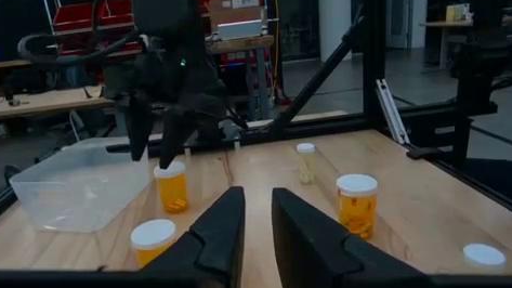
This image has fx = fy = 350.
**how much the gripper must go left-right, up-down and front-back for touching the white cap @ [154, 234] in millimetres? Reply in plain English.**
The move is 88 mm left, 145 mm down and 200 mm forward.

